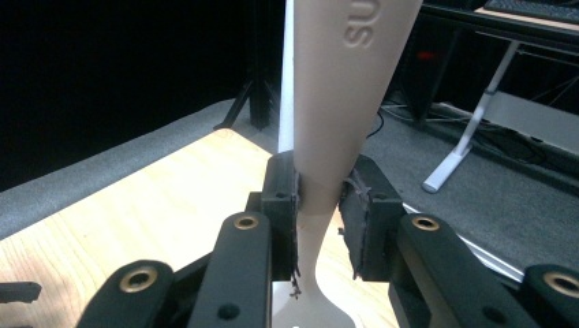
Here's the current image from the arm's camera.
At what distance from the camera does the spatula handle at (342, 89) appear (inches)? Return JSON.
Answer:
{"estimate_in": 2.6}
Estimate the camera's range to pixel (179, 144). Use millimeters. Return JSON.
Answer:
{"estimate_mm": 1560}
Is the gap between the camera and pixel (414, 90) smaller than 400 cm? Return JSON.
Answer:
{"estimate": true}
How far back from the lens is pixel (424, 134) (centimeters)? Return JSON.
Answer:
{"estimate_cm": 175.6}
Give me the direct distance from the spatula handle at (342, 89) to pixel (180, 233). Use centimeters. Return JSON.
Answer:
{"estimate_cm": 45.0}
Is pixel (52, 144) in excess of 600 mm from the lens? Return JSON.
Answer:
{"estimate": true}
